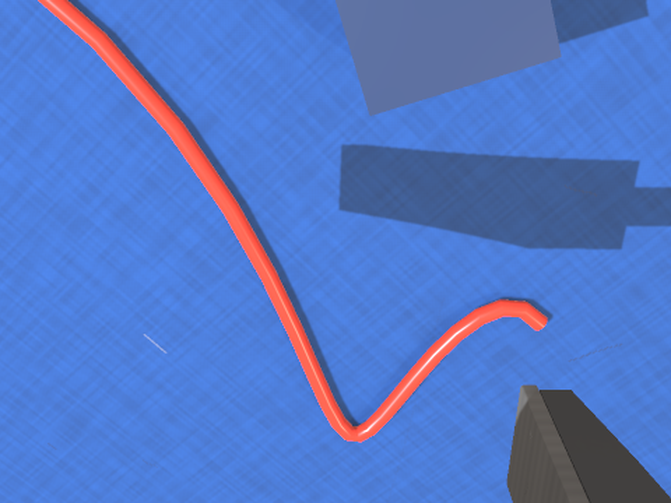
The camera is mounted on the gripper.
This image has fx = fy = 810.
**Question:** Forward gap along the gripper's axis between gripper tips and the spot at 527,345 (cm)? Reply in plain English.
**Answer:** For the fingertips to be even with the spot at 527,345, the arm must advance 11.1cm.

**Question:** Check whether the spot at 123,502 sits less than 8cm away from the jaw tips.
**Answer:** no

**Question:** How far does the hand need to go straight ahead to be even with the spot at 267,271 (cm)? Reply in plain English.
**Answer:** The axial distance from the jaws to the spot at 267,271 is 11.1cm.

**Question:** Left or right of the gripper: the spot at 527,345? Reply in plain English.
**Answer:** To center on the spot at 527,345, the arm must translate right.

